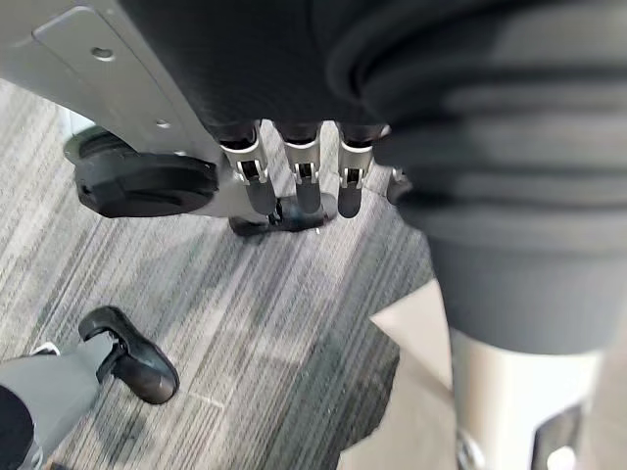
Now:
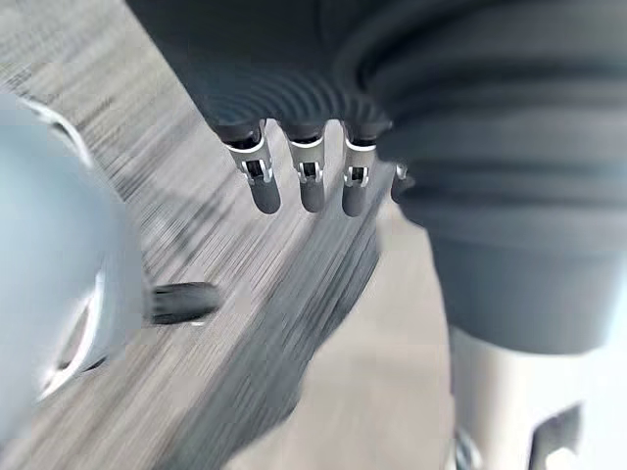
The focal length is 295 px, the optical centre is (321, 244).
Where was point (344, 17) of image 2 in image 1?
on the gripper
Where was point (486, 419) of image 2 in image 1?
on the gripper
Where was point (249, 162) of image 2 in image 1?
on the gripper
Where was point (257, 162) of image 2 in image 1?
on the gripper
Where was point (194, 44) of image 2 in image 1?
on the gripper
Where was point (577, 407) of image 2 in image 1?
on the gripper
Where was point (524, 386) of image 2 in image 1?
on the gripper
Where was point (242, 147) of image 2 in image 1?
on the gripper
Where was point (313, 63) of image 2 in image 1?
on the gripper
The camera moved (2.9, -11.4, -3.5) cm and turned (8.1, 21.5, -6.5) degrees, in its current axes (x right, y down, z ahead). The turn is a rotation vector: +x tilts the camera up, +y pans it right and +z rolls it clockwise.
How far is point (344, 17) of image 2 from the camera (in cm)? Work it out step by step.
In image 1: it moves with the camera, so can't triangulate
Estimated depth ≈ 4.7 cm
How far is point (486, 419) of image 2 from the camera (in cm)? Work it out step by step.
In image 1: it moves with the camera, so can't triangulate
Estimated depth ≈ 6.0 cm
